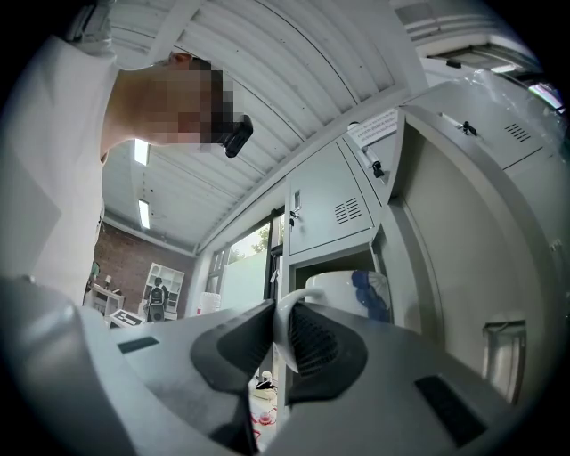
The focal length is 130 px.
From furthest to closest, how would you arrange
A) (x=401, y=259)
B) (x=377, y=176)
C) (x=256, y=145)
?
1. (x=256, y=145)
2. (x=377, y=176)
3. (x=401, y=259)

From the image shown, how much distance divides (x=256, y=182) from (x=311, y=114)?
1225 mm

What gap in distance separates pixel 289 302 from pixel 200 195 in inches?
107.35

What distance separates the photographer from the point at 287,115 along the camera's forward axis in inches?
47.56

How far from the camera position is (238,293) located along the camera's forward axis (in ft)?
6.640

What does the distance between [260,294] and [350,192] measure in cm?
165.3

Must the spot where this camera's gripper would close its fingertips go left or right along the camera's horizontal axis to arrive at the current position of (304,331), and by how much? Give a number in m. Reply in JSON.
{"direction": "right", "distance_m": 0.021}

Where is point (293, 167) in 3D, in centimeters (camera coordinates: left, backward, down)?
(-11.5, -157.8, -78.2)

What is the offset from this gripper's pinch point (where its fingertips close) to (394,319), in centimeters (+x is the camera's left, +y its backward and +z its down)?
(-19.7, -6.2, 10.0)

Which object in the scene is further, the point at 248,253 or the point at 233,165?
the point at 248,253

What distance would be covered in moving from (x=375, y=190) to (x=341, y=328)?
1.108 feet

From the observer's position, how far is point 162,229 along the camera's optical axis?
3214 mm

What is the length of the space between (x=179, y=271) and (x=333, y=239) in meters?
4.808

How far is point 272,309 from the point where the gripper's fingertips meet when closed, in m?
0.014

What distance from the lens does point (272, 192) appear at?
1.813 metres

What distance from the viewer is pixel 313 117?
1.220 m

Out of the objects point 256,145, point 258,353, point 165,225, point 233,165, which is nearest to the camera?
point 258,353

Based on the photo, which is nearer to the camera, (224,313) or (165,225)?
(224,313)

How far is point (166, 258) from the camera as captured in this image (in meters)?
3.348

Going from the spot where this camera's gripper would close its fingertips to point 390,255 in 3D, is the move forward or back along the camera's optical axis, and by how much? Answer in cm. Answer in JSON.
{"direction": "forward", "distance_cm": 8.2}

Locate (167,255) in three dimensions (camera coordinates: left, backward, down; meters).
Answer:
(3.652, -3.424, 0.766)

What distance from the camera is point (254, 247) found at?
2.261 metres

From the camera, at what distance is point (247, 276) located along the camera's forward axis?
2026 mm

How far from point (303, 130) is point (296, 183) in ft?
4.163

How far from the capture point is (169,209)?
98.69 inches

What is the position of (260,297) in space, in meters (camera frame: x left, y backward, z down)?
(0.302, -1.605, 0.859)
